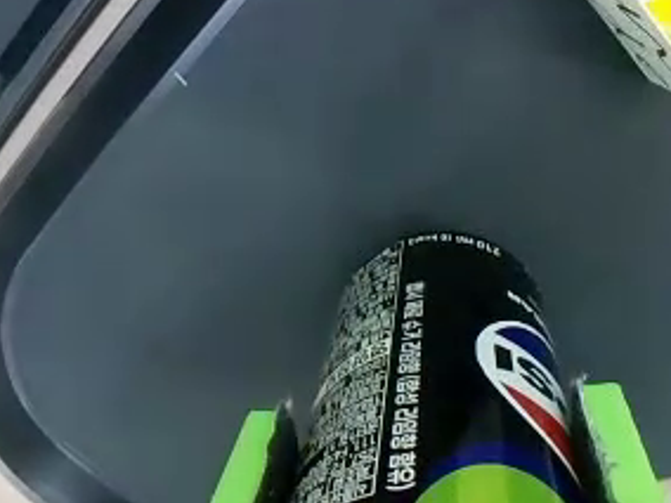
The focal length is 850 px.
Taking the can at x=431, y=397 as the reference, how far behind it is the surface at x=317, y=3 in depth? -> 0.07m
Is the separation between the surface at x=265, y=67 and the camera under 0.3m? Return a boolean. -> true
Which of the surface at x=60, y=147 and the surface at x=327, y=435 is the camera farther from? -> the surface at x=60, y=147
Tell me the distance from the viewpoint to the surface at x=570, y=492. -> 0.11m
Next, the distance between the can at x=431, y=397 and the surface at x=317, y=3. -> 0.11m
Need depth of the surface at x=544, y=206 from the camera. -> 0.21m
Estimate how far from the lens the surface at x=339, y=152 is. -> 0.21m
